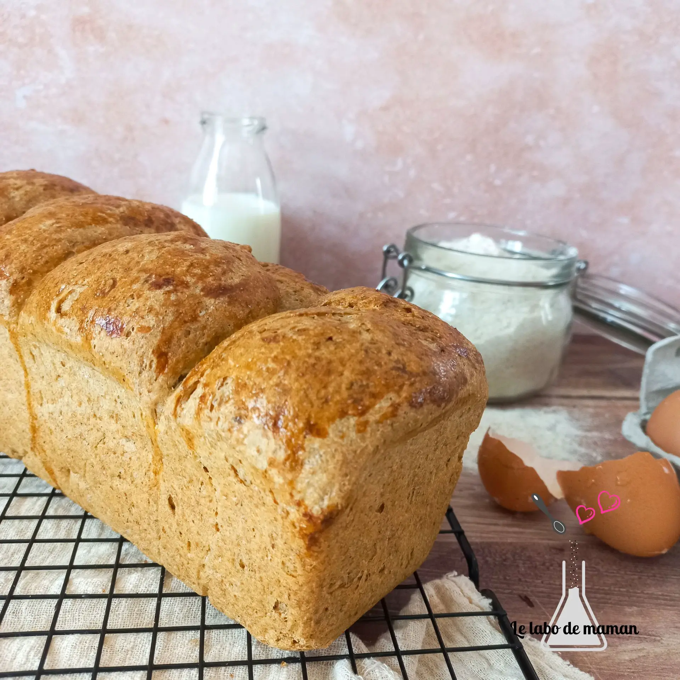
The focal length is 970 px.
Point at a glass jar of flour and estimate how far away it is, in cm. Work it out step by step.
Position in the image: (493, 296)
Edges: (409, 229), (562, 351)
Apparent size = √((562 - 409)² + (351 - 229)²) = 196 px
Actual size ≈ 12.6 cm
Depth = focal length × actual size / apparent size = 970 × 12.6 / 196 = 62.4 cm
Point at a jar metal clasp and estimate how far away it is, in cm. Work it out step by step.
Position in the image: (392, 280)
Edges: (393, 243), (398, 297)
Apparent size = √((398 - 393)² + (297 - 243)²) = 54 px
Actual size ≈ 3.5 cm
Depth = focal length × actual size / apparent size = 970 × 3.5 / 54 = 62.9 cm
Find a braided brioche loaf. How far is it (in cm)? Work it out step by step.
Position in the image: (248, 424)
Edges: (0, 291), (438, 519)
Apparent size = √((438 - 0)² + (519 - 291)²) = 494 px
Actual size ≈ 21.8 cm
Depth = focal length × actual size / apparent size = 970 × 21.8 / 494 = 42.8 cm
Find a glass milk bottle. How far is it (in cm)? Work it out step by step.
Position in the image: (236, 186)
Edges: (217, 113), (258, 259)
Apparent size = √((258 - 217)² + (259 - 113)²) = 152 px
Actual size ≈ 9.9 cm
Depth = focal length × actual size / apparent size = 970 × 9.9 / 152 = 63.2 cm
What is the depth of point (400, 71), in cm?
68.1
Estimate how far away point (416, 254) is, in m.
0.634
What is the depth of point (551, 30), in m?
0.673
